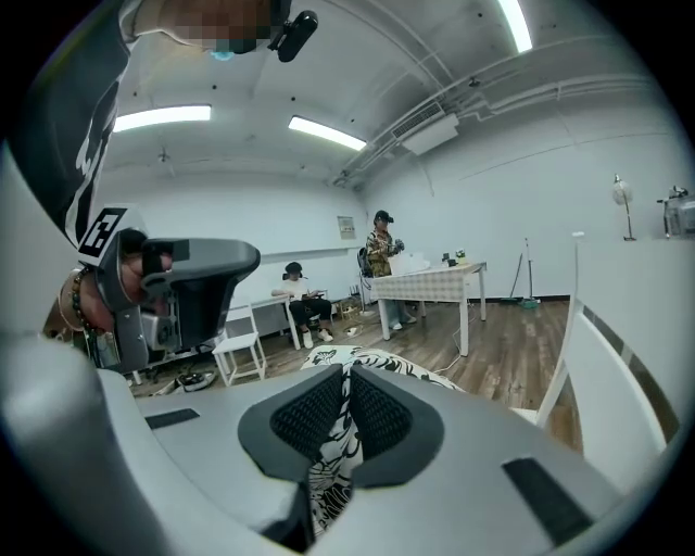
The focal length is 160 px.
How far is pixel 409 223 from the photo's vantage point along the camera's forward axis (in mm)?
3214

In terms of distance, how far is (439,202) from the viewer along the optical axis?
2.633 m

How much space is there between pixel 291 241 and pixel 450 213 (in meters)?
2.956

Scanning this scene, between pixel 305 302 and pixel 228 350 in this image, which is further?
pixel 305 302

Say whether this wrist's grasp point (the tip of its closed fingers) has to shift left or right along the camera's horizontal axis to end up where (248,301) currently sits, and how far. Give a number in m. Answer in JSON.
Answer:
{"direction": "left", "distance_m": 1.093}

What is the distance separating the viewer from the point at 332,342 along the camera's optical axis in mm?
2136

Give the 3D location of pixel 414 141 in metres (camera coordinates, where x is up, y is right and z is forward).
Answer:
(2.345, 1.099, 2.121)

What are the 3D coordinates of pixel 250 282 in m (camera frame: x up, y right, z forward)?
(-0.006, -1.663, 2.549)

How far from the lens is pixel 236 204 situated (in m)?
2.355

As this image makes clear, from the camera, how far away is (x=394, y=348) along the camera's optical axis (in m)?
1.659

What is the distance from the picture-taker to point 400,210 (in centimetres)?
331.2

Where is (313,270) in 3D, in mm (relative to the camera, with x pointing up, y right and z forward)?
(233, -703, 3256)

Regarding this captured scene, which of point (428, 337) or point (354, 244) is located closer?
point (428, 337)

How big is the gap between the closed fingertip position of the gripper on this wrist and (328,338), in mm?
2280

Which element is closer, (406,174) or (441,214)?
(441,214)

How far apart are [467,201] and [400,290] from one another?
2.187 metres

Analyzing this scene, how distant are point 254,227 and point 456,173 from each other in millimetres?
3655

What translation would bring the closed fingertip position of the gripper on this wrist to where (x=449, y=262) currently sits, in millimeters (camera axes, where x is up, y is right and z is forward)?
(267, 1069, 1456)

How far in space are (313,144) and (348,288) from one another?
301.8 centimetres

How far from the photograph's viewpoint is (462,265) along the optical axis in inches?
55.68

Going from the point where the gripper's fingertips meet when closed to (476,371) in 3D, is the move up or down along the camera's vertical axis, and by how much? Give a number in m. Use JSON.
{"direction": "down", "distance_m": 0.605}

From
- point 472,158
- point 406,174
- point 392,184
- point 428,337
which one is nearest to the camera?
point 428,337

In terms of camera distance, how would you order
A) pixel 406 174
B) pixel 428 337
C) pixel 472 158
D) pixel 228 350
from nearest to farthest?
pixel 228 350 < pixel 428 337 < pixel 472 158 < pixel 406 174

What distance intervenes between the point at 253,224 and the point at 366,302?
117.03 inches

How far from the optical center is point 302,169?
2646 mm

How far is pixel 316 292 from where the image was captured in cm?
259.1

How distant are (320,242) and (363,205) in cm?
169.1
